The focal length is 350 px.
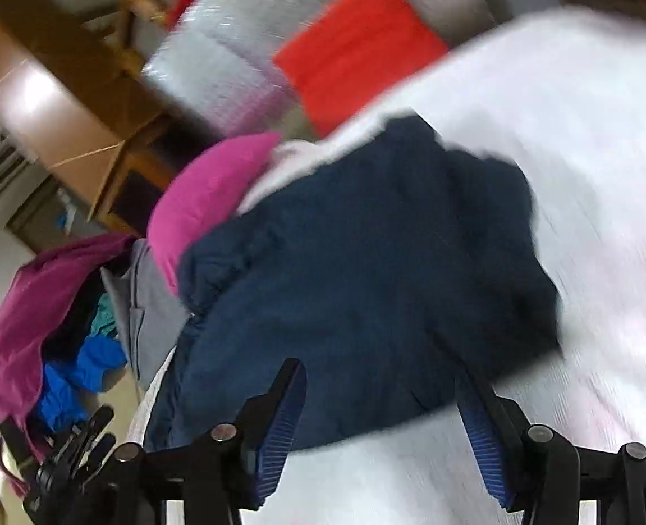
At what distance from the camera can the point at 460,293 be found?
0.592 ft

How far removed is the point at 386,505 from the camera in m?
0.177

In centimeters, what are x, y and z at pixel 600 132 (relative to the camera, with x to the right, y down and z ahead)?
(23.0, -11.6, 20.6)

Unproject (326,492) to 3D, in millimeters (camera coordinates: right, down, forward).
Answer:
(-4, 170, 216)

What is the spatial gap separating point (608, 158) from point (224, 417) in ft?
1.267

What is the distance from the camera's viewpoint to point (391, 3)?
67.7cm

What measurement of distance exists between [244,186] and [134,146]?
0.560 meters

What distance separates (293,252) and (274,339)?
0.302 ft

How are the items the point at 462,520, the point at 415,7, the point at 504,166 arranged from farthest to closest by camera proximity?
the point at 415,7, the point at 504,166, the point at 462,520

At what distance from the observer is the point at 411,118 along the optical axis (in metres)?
0.350

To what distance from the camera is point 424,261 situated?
0.208 m

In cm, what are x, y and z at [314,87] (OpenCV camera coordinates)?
(-3.6, -46.2, 82.9)

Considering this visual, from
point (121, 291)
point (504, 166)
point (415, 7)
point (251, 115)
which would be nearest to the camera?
point (504, 166)

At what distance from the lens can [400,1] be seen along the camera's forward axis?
2.220 ft

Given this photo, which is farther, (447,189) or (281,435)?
(447,189)

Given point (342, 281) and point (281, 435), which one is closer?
point (281, 435)

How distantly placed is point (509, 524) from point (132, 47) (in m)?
1.528

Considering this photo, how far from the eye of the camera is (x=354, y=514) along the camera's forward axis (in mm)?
189

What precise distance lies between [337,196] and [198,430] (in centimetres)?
27.1

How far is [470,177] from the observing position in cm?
23.0

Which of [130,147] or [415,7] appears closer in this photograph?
[415,7]

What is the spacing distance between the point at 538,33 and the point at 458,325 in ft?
1.697

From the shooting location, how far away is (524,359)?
15.7 centimetres
